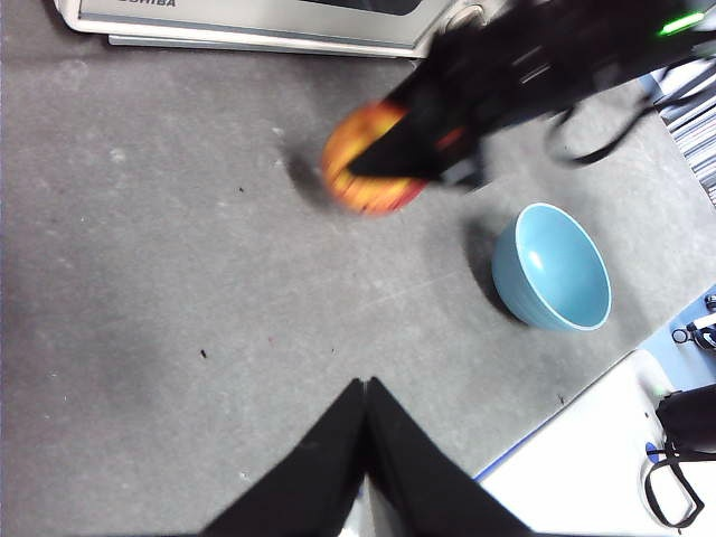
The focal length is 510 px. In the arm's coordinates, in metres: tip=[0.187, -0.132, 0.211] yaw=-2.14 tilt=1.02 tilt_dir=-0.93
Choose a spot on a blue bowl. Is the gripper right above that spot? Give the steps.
Blue bowl: at (550, 279)
Where the gripper would land: (183, 503)
Gap right in the picture: about 0.314 m
Gap up in the picture: about 0.222 m
Picture right, in the arm's axes = (cos(yaw), sin(yaw)) = (cos(-2.14), sin(-2.14)) = (-0.539, -0.842)
Picture up, in the arm's axes = (-sin(yaw), cos(yaw)) = (0.842, -0.539)
Move = gap right * picture right + gap up * picture up = 0.314 * (-0.539, -0.842) + 0.222 * (0.842, -0.539) = (0.018, -0.384) m
Goal = tip + move = (0.187, -0.132) + (0.018, -0.384) = (0.205, -0.516) m
Length of the move = sqrt(0.018^2 + (-0.384)^2) = 0.384 m
Lined up (within 0.02 m)? 0.384 >= 0.02, so no
